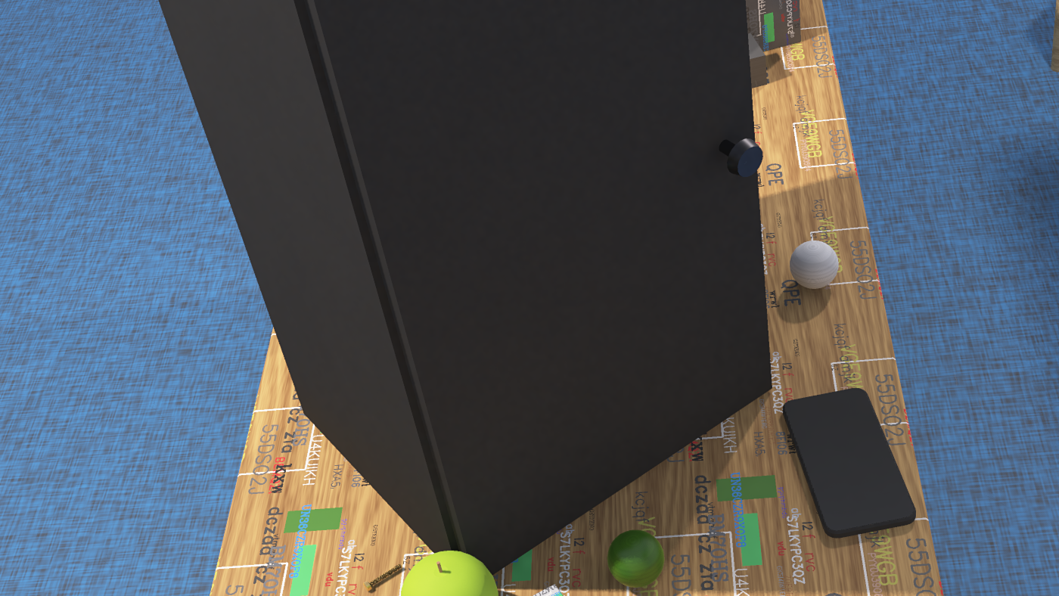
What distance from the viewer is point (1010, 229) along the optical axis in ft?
8.412

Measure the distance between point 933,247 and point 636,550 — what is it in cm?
156.0

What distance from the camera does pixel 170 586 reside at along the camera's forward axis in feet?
7.406

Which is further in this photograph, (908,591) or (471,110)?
(908,591)

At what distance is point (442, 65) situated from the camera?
0.926 meters

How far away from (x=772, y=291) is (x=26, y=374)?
1.683m

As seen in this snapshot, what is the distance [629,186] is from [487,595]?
0.313 metres

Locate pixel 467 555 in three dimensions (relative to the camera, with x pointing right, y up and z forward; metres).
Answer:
(-0.046, -0.189, 1.140)

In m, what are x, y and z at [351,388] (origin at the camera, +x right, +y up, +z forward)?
(-0.136, -0.069, 1.180)

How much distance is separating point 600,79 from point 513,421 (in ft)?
0.866

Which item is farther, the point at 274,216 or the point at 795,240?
the point at 795,240

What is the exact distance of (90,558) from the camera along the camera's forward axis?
7.621 feet

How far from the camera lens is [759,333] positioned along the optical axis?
1.247m

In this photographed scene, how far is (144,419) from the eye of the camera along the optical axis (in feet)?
8.321

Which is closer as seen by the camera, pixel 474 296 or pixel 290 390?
pixel 474 296

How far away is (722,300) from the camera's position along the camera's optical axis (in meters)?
1.198

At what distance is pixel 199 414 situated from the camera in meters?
2.525
